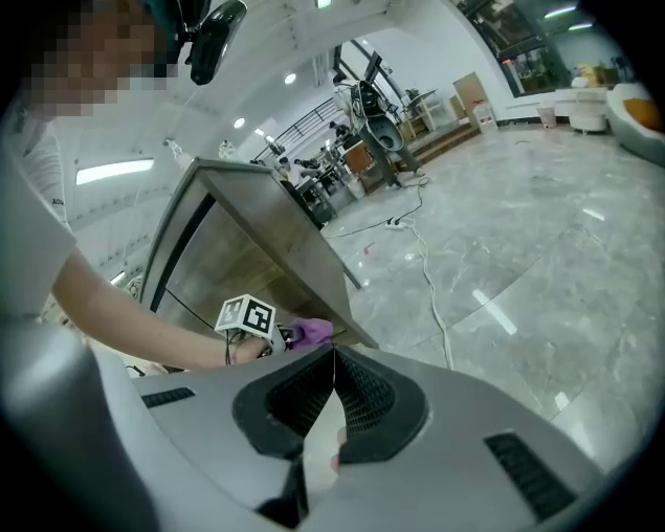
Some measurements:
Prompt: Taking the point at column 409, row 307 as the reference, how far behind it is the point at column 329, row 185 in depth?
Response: ~2.247 metres.

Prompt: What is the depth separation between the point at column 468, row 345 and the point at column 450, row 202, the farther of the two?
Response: ~0.543 metres.

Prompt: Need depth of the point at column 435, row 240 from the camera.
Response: ~0.766 metres.

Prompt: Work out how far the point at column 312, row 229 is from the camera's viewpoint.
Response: ~0.686 metres.

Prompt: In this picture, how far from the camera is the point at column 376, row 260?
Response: ~0.986 metres.

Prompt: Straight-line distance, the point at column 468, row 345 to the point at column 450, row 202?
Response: ~0.960 metres.

